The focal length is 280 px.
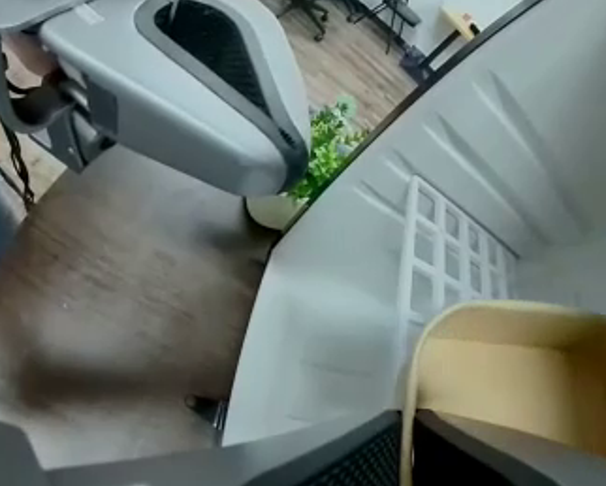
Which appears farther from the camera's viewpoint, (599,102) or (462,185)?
(462,185)

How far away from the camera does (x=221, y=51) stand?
0.369ft

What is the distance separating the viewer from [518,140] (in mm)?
140

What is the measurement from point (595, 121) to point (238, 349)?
1.311 ft

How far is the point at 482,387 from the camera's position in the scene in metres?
0.114

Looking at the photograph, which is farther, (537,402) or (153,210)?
(153,210)

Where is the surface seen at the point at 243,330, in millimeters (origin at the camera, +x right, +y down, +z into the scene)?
(-76, 105, 356)

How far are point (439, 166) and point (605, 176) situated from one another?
0.124 m

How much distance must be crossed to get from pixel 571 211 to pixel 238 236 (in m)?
0.386

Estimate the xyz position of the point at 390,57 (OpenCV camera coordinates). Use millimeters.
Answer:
(716, -1835, 2483)

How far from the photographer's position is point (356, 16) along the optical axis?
94.17 inches

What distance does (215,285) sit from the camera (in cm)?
36.9

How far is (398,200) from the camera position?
0.219 metres

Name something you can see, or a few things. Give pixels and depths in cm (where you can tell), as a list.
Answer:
- tan container [544, 377]: 10.7 cm
- white wire shelf [441, 245]

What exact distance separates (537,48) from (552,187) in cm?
10.6

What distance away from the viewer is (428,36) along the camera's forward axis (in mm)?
2388

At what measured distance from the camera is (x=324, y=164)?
13.02 inches

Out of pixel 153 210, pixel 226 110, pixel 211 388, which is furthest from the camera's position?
pixel 153 210
